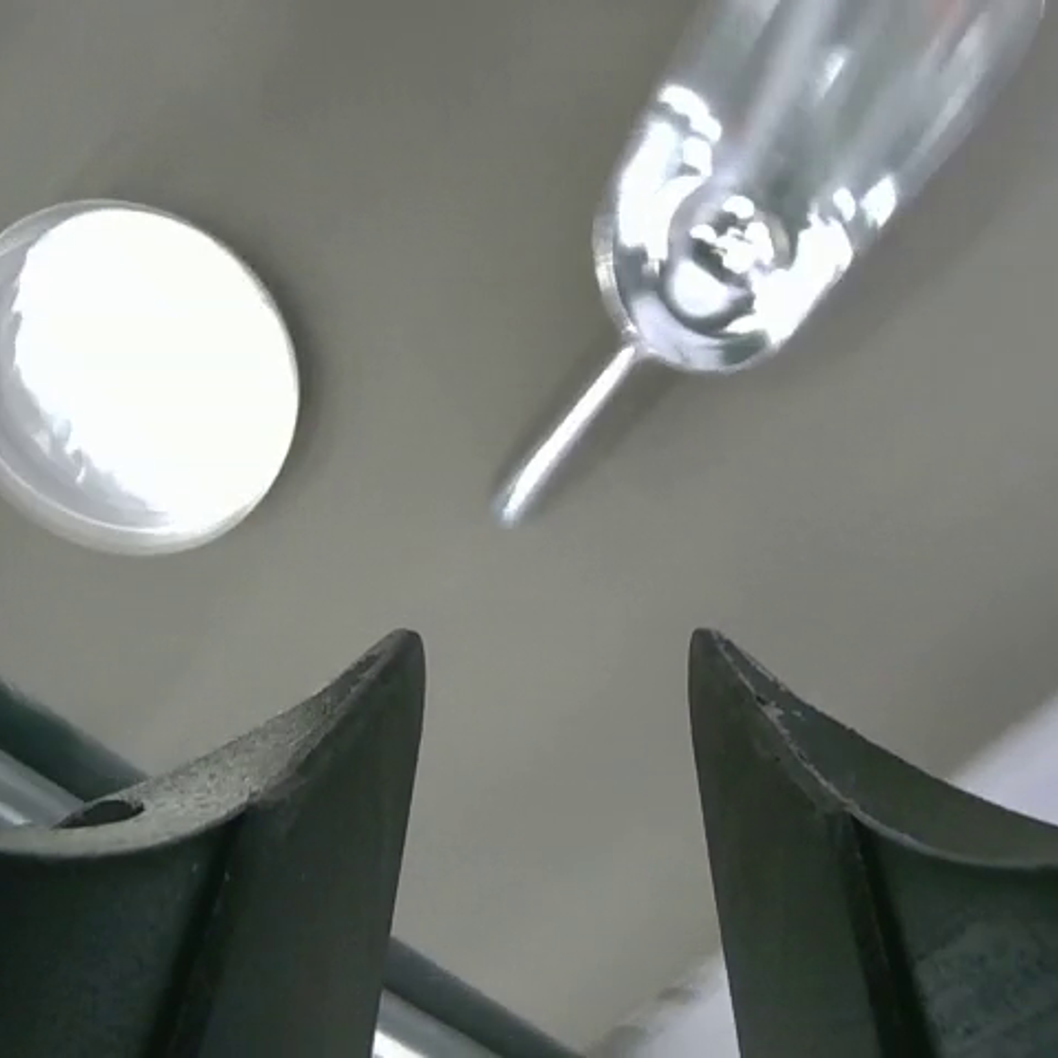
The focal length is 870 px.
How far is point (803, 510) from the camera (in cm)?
27.0
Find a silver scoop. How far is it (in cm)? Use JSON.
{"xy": [801, 120], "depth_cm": 22.9}
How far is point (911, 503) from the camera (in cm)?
27.4
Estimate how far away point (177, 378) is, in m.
0.232
